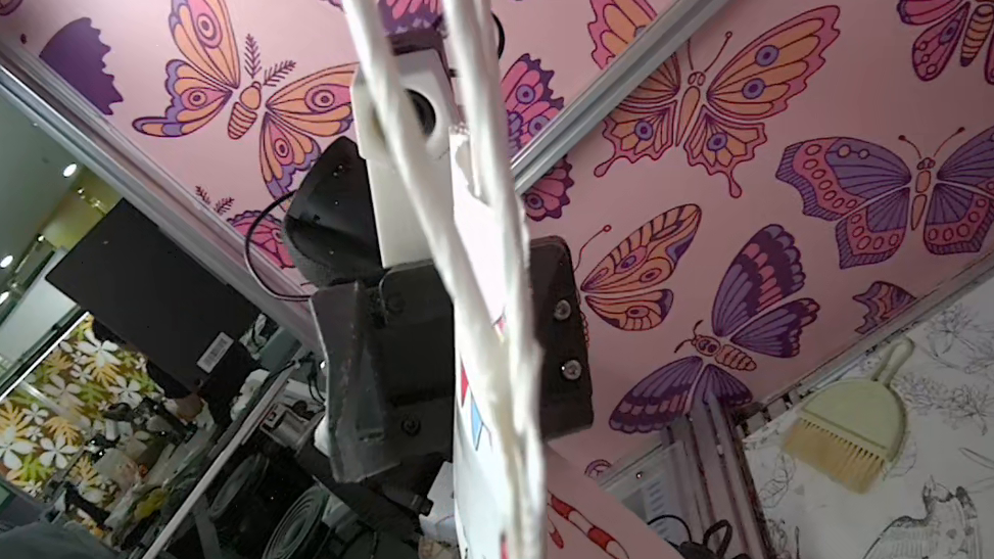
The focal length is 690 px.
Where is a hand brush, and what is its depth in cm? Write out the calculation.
Position in the image: (848, 433)
Opposite edges: (826, 474), (897, 340)
Apparent span = √((897 - 826)² + (474 - 340)²) = 152 px
Real span ≈ 15.1 cm
Distance = focal length · real span / apparent span = 690 · 15.1 / 152 = 68.5 cm
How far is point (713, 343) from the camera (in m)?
0.83
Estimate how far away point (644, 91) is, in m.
0.70
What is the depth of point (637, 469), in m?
0.90
